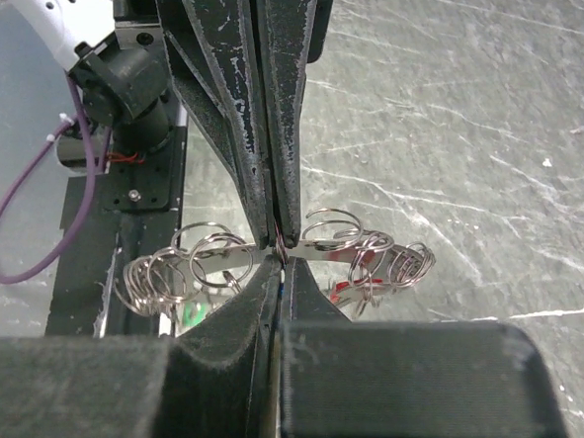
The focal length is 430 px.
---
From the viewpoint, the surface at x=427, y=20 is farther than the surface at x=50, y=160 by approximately 4.8 inches.
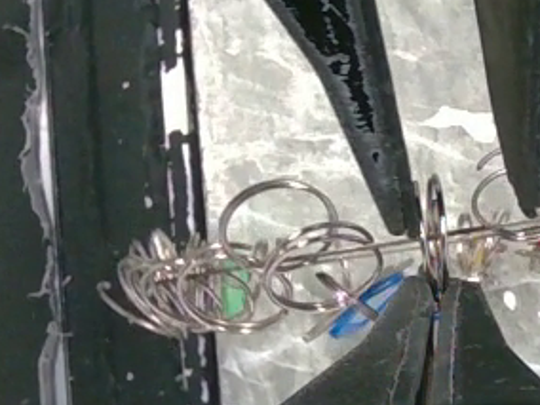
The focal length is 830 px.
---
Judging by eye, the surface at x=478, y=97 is 14.6 inches from the camera.
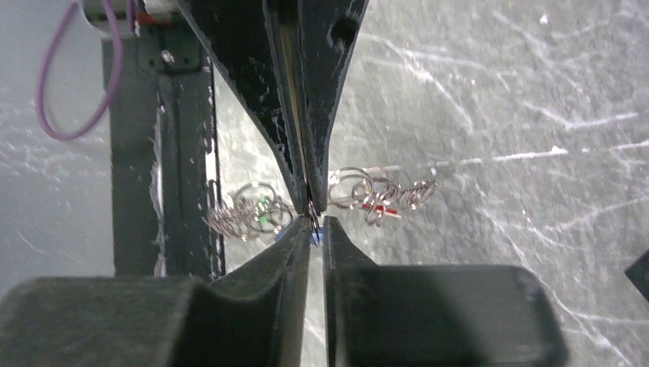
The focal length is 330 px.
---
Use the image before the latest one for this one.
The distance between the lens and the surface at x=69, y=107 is 15.9 inches.
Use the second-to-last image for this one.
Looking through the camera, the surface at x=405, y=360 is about 3.9 inches away.
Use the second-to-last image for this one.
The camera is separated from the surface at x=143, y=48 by 15.8 inches.
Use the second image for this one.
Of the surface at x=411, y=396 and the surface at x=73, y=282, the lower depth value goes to the surface at x=411, y=396.
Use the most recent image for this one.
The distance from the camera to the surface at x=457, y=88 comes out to 16.4 inches.
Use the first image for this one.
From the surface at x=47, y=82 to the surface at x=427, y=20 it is 21.0 inches.
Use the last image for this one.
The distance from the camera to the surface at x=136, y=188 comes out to 14.8 inches.
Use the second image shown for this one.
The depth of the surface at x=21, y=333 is 15.8 inches.
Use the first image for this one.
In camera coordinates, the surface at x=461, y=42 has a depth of 23.7 inches.
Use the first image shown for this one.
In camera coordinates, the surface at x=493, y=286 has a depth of 17.2 inches.
